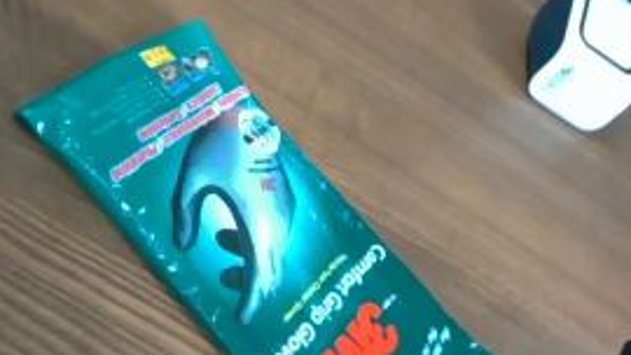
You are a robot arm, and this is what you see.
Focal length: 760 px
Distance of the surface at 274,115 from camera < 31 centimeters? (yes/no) no
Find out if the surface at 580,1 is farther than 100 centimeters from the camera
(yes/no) no
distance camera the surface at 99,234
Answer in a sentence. The camera is separated from the surface at 99,234 by 38.8 centimeters.
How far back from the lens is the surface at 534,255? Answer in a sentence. Seen from the camera, the surface at 534,255 lies at a depth of 58.2 centimeters.
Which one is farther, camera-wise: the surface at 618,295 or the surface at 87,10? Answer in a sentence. Ranking the surface at 618,295 and the surface at 87,10 by depth, the farther comes out as the surface at 618,295.
